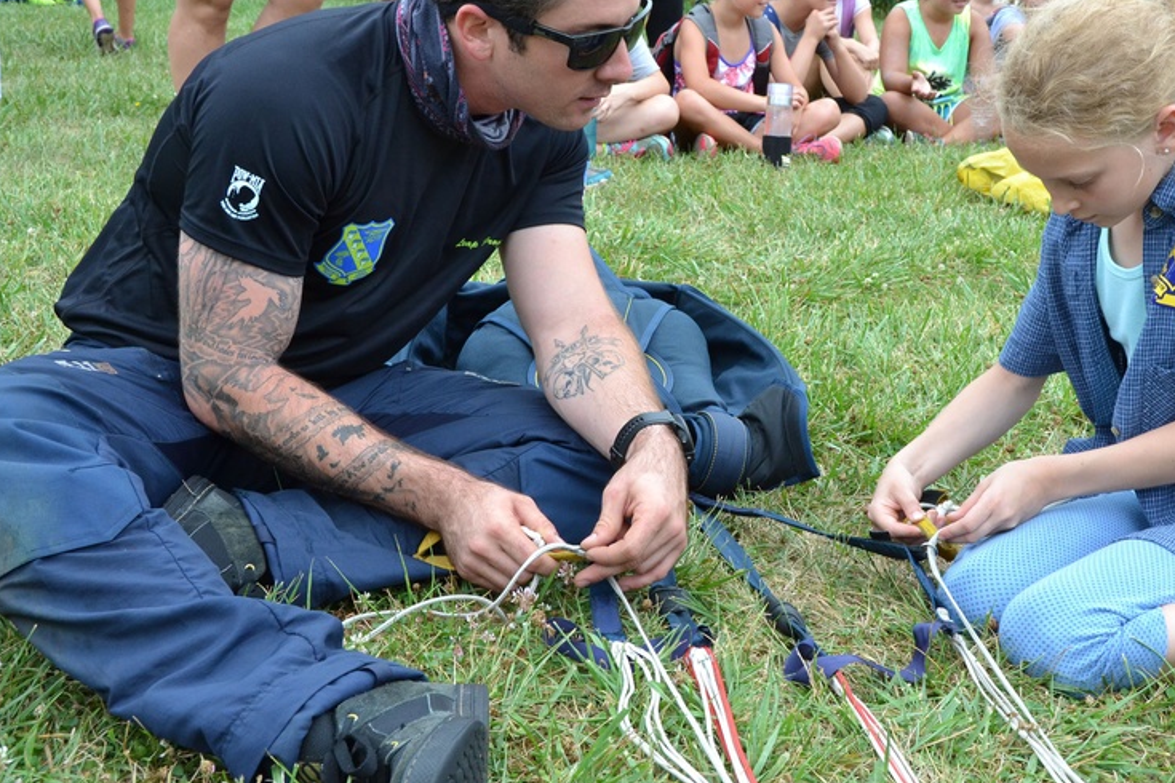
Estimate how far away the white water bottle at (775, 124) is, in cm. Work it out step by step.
Edge pixels: (780, 81), (775, 167)
Real size ~ 38.6 cm
Apparent size = sqrt((780 - 775)**2 + (167 - 81)**2) = 86 px
Focal length ~ 1430 px
Depth = focal length * real size / apparent size = 1430 * 38.6 / 86 = 641.8 cm
